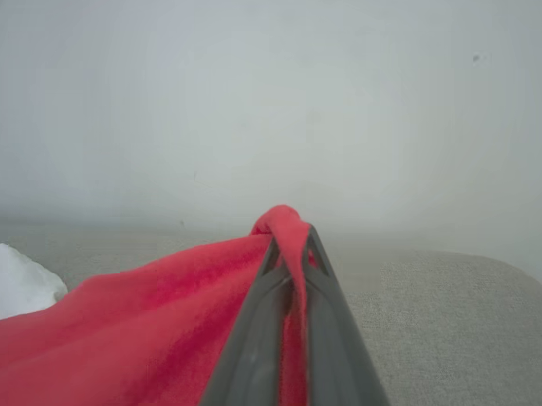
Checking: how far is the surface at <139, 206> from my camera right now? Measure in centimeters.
About 52.5 cm

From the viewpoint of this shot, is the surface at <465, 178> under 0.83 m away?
Yes

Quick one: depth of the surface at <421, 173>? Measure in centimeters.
About 40.6 cm

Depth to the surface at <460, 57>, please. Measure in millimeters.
About 326 mm

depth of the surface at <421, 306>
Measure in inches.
About 10.0 in

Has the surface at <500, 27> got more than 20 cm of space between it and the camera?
Yes

